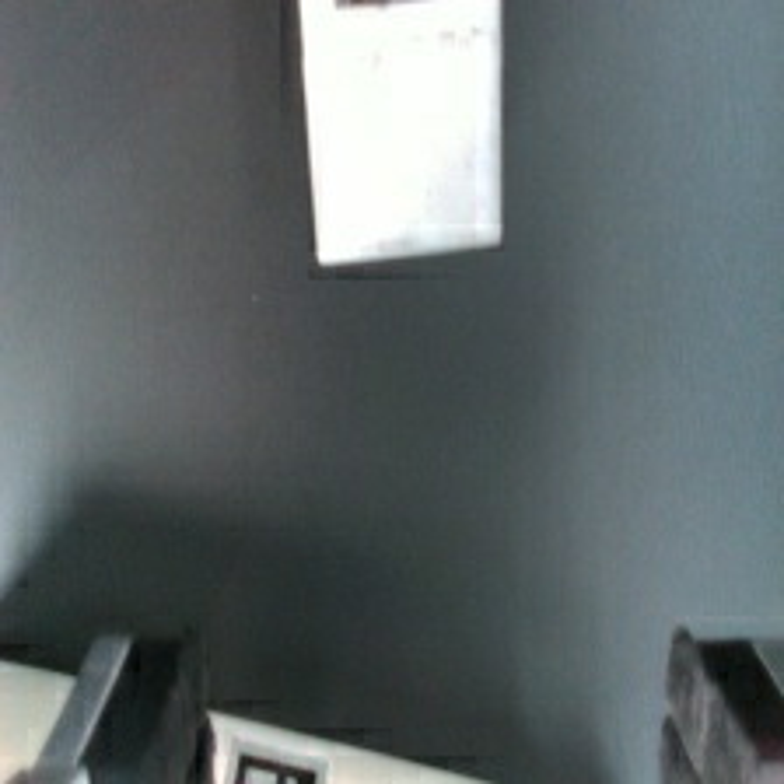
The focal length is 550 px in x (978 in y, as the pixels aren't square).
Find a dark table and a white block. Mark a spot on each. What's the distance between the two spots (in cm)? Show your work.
Dark table: pixel (526, 456), depth ≈ 13.3 cm
White block: pixel (404, 134), depth ≈ 8.8 cm
Offset across the image ≈ 4.4 cm
Depth offset = 13.3 - 8.8 = 4.5 cm
Straight-line distance = √(offset across the image² + depth offset²) = √(4.4² + 4.5²) = 6.3 cm
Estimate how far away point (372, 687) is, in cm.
14.5
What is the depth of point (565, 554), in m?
0.138
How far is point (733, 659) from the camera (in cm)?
7.6
